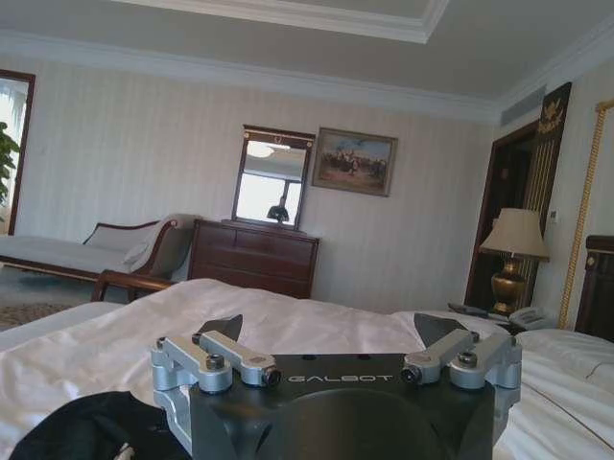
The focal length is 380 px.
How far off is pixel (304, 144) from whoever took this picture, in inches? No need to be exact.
Somewhere near 145 inches.

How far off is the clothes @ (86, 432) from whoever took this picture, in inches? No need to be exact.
Somewhere near 23 inches.

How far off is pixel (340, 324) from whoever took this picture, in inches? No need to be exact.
Somewhere near 60 inches.

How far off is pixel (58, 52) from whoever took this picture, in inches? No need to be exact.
Somewhere near 149 inches.

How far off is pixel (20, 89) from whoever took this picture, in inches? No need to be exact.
Somewhere near 151 inches.

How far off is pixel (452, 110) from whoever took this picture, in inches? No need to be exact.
Somewhere near 144 inches.

